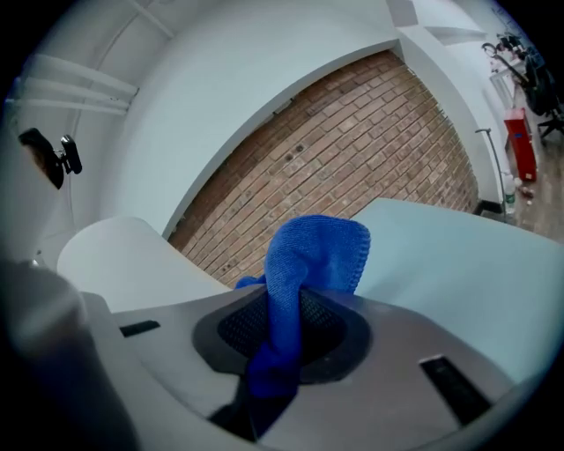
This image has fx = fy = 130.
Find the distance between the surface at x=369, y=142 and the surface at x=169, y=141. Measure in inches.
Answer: Approximately 44.9 inches
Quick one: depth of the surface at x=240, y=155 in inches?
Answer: Approximately 26.8 inches
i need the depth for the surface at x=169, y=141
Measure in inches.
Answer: Approximately 23.0 inches
